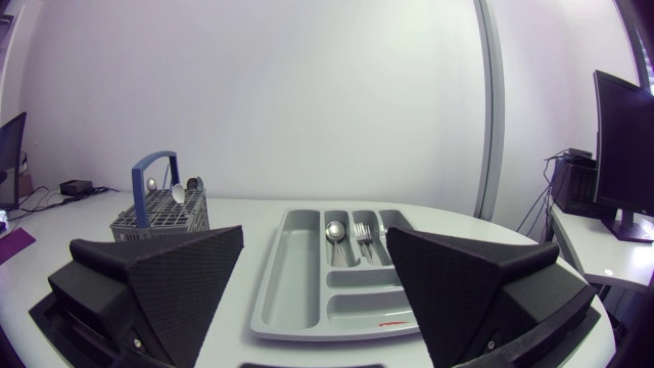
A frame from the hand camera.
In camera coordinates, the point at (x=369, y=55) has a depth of 726mm.
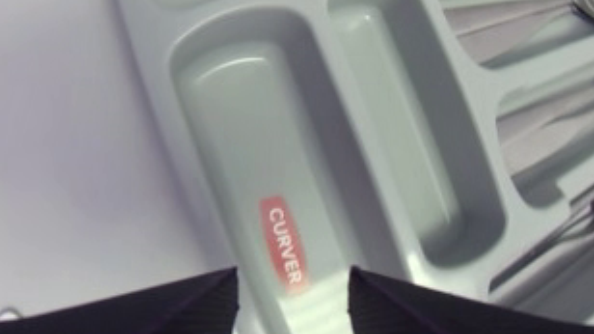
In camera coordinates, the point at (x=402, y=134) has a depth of 198mm.
